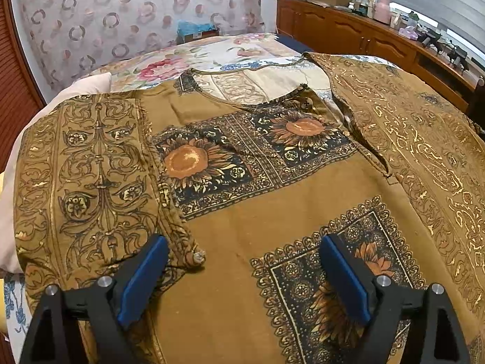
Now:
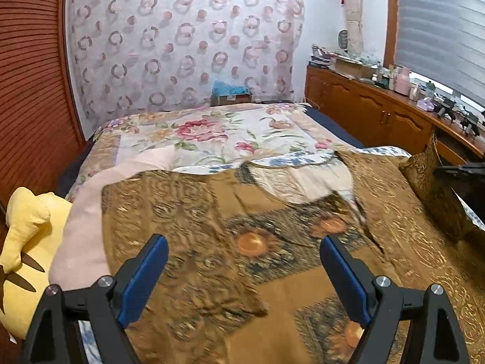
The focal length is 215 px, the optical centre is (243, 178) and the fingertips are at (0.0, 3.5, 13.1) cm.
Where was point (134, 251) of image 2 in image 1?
[37, 194]
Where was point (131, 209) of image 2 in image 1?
[43, 146]
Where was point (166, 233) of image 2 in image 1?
[75, 164]
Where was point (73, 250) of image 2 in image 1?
out of view
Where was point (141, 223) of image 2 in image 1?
[50, 159]
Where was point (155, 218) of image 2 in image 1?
[66, 149]
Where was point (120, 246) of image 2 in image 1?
[23, 192]
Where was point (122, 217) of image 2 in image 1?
[32, 158]
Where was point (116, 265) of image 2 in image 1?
[16, 218]
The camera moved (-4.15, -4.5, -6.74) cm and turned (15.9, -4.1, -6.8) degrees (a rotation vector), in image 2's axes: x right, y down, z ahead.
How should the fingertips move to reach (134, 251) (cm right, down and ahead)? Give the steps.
Match in image 1: (37, 194)
Lens distortion: too large to triangulate
Depth ≈ 17.4 cm
Right of the camera ≈ -10.3 cm
Down from the camera ≈ 6.8 cm
From the fingertips = (right, down, depth) - fingertips = (-10.3, 6.8, 17.4) - (0.0, 3.5, 13.1) = (-10.3, 3.3, 4.3) cm
Would closing now pinch that exact spot? no
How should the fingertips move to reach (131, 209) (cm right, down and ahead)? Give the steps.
Match in image 1: (43, 146)
Lens distortion: too large to triangulate
Depth ≈ 20.9 cm
Right of the camera ≈ -12.1 cm
Down from the camera ≈ 3.4 cm
From the fingertips = (right, down, depth) - fingertips = (-12.1, 3.4, 20.9) - (0.0, 3.5, 13.1) = (-12.1, -0.1, 7.8) cm
Would closing now pinch that exact spot? no
